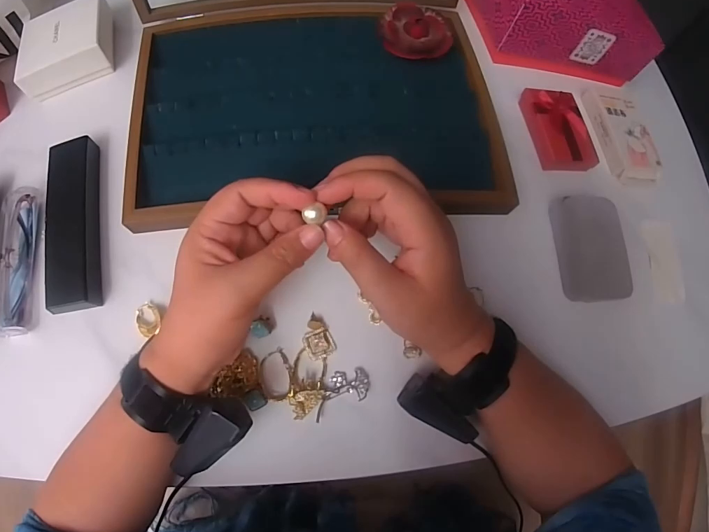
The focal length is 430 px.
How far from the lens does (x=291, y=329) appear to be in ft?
1.160

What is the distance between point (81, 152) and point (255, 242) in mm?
222

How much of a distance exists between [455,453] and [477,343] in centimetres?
13.4

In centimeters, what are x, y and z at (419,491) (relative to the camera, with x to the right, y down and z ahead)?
(8.1, 24.1, 42.3)

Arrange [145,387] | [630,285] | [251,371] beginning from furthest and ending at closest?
[630,285] → [251,371] → [145,387]

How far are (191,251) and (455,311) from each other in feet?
0.567

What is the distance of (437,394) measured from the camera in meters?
0.316

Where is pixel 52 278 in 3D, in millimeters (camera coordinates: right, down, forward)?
(-264, 4, 312)

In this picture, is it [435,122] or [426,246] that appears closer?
[426,246]

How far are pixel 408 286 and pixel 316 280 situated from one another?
4.86 inches

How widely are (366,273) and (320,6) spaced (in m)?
0.328

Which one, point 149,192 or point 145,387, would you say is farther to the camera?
point 149,192

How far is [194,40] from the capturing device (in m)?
0.400

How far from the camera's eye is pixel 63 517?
0.749 feet

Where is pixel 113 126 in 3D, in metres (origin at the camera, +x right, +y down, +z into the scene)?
(-0.248, -0.158, 0.391)

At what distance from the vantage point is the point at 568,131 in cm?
40.5

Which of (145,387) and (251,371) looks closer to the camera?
(145,387)

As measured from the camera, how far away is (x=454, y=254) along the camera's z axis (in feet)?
0.907

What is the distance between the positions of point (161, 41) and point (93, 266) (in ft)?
0.858

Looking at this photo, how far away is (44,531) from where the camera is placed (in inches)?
8.56

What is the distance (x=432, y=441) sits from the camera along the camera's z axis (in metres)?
0.348

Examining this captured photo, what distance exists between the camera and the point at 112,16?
410mm

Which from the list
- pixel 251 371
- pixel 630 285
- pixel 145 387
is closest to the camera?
pixel 145 387
